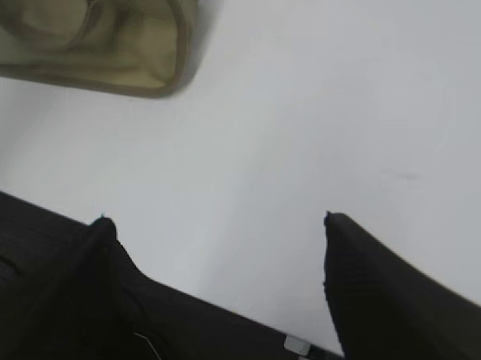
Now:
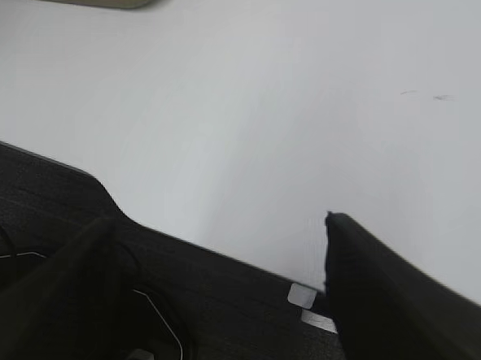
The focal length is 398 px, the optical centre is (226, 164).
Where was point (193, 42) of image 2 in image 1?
[205, 125]
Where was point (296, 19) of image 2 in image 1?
[291, 108]
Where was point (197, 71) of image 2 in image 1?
[208, 149]
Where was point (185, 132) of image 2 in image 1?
[198, 202]
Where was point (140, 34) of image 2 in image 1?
[161, 118]
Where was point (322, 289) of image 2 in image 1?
[311, 342]
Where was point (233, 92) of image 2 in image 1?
[238, 168]
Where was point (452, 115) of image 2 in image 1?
[420, 193]
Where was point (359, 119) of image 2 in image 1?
[342, 194]
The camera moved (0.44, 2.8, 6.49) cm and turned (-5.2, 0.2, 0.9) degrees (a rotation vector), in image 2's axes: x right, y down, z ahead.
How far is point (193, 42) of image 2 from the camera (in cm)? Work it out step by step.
Same point in image 1: (205, 125)
Lens distortion: small
Corrected for the turn = (205, 125) rotated by (5.2, -0.2, -0.9) degrees = (202, 88)
Parallax in y = 88 - 42 = 46 px
Pixels from centre = 88 - 164 = -76 px
Depth = (focal length * move down - pixels from centre * move ahead) / parallax = (398 * 2.8 - (-76) * 6.49) / 46 = (1114.4 - (-493.24)) / 46 = 1607.64 / 46 = 34.9 cm
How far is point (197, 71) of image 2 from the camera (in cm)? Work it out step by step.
Same point in image 1: (208, 149)
Lens distortion: small
Corrected for the turn = (208, 149) rotated by (5.2, -0.2, -0.9) degrees = (206, 113)
Parallax in y = 113 - 71 = 42 px
Pixels from centre = 113 - 164 = -51 px
Depth = (focal length * move down - pixels from centre * move ahead) / parallax = (398 * 2.8 - (-51) * 6.49) / 42 = (1114.4 - (-330.99)) / 42 = 1445.39 / 42 = 34.4 cm
